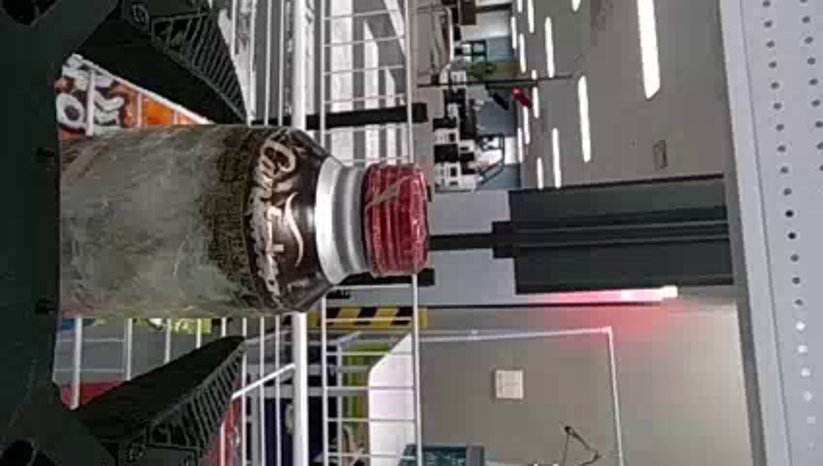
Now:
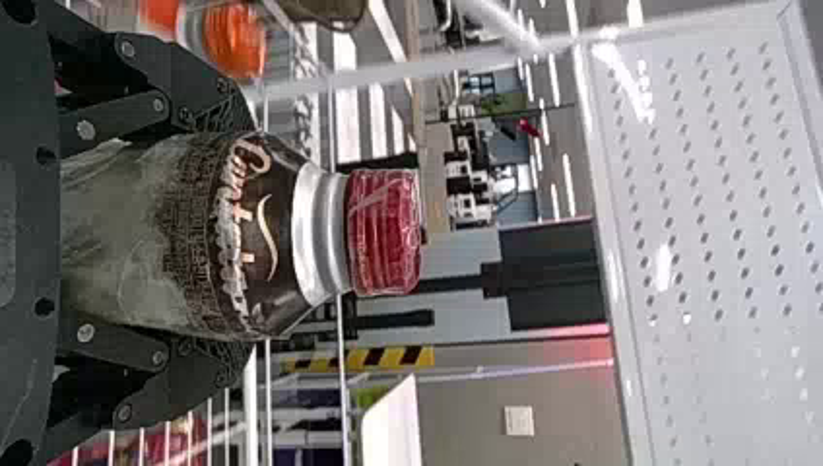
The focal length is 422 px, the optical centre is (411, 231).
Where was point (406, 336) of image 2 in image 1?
[401, 296]
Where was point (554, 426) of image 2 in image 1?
[543, 390]
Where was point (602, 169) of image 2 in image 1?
[736, 81]
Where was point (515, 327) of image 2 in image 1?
[520, 289]
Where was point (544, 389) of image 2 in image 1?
[536, 353]
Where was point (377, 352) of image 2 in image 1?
[369, 311]
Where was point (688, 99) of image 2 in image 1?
out of view
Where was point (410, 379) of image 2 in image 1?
[407, 338]
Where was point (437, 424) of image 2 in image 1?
[427, 384]
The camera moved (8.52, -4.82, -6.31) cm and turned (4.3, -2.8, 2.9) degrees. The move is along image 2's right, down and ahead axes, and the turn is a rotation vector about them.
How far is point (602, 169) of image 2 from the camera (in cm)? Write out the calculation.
Match in image 1: (736, 81)
Lens distortion: small
Corrected for the turn = (736, 81) rotated by (-4.3, 2.8, -2.9) degrees = (754, 94)
Parallax in x = 754 - 602 = 152 px
Pixels from centre = 754 - 411 = 343 px
Depth = (focal length * move right - pixels from centre * move ahead) / parallax = (422 * 8.52 - 343 * (-6.31)) / 152 = (3595.44 - (-2164.33)) / 152 = 5759.77 / 152 = 37.9 cm
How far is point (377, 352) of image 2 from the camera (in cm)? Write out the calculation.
Match in image 1: (369, 311)
Lens distortion: small
Corrected for the turn = (369, 311) rotated by (-4.3, 2.8, -2.9) degrees = (394, 346)
Parallax in x = 394 - 377 = 17 px
Pixels from centre = 394 - 411 = -17 px
Depth = (focal length * move right - pixels from centre * move ahead) / parallax = (422 * 8.52 - (-17) * (-6.31)) / 17 = (3595.44 - 107.27) / 17 = 3488.17 / 17 = 205.2 cm
